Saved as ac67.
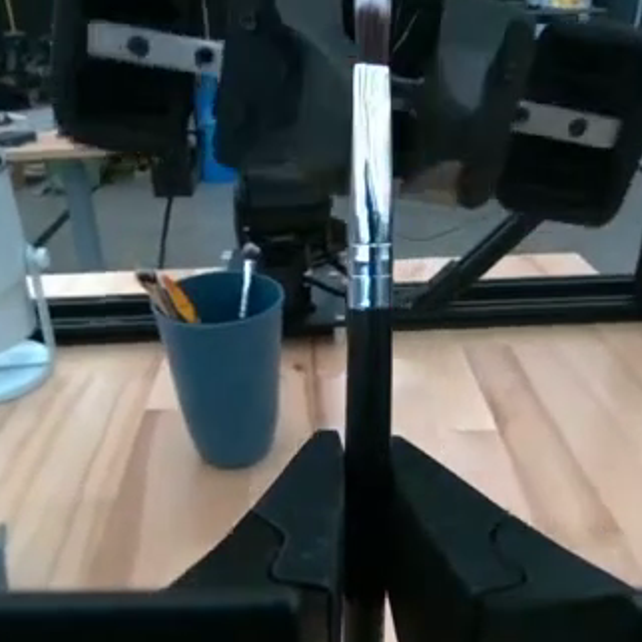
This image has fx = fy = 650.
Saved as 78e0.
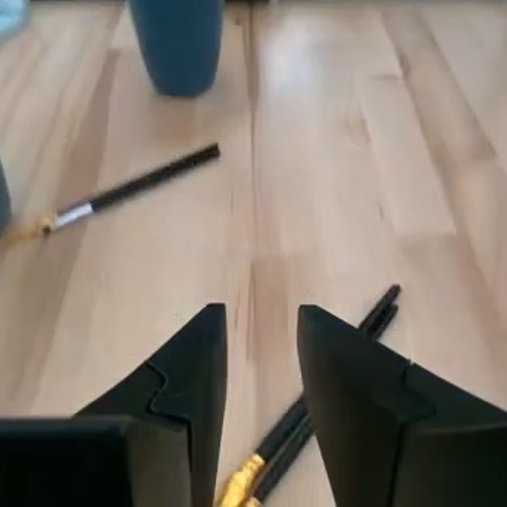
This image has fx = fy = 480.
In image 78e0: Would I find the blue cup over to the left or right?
left

